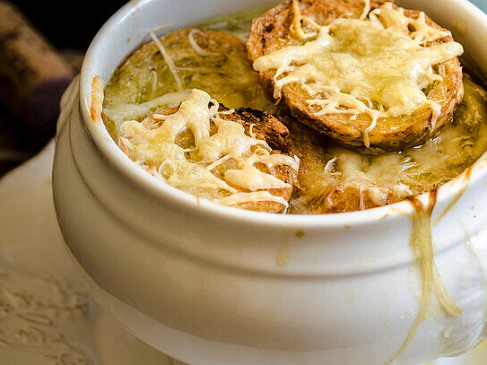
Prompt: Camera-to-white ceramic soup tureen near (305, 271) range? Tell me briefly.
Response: About 33.4 cm from the camera.

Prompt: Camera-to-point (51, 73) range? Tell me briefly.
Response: About 48.3 cm from the camera.

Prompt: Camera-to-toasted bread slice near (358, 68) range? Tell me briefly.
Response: About 37.9 cm from the camera.

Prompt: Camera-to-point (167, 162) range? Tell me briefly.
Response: About 35.2 cm from the camera.

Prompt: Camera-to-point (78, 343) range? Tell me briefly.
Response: About 40.0 cm from the camera.

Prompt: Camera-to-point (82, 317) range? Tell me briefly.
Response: About 40.8 cm from the camera.

